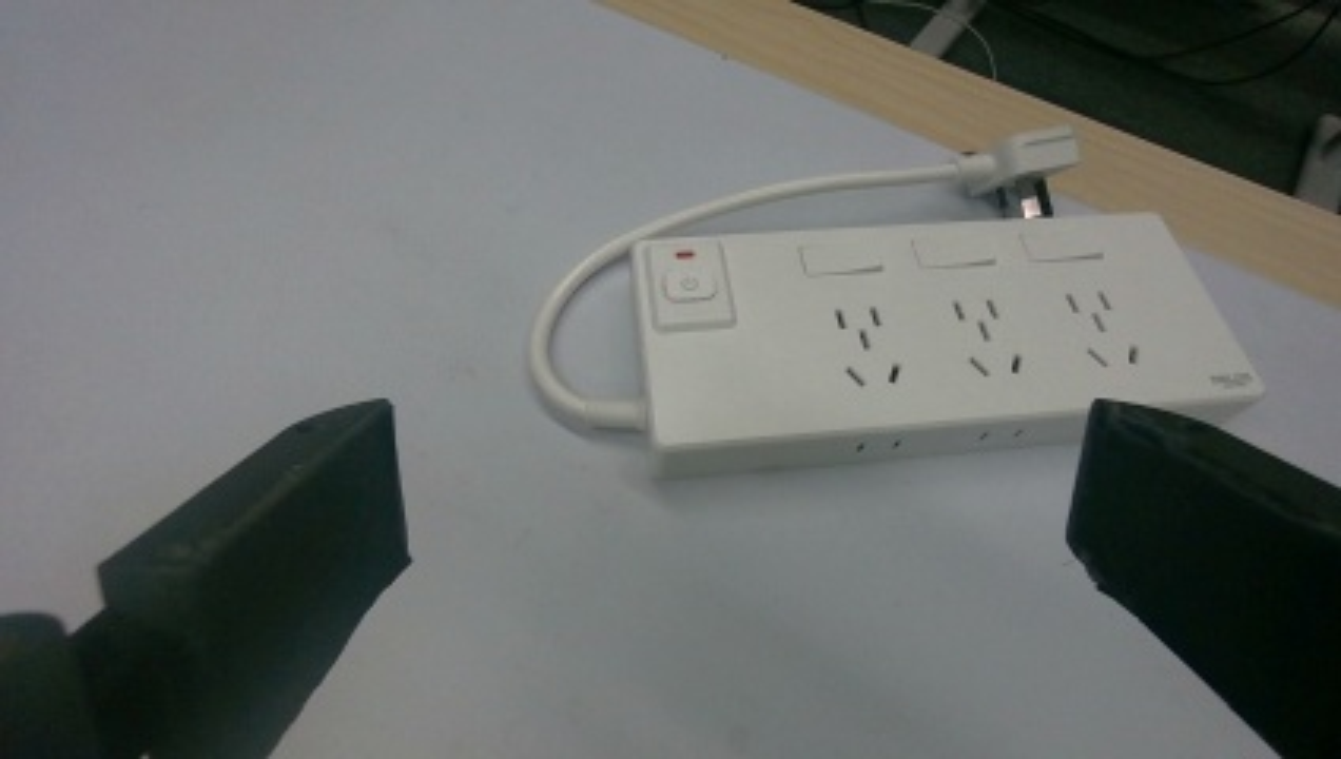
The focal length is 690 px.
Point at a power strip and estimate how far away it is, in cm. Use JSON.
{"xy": [849, 346], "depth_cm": 23.6}
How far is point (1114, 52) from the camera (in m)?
1.382
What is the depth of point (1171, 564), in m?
0.076
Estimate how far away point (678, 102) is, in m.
0.332
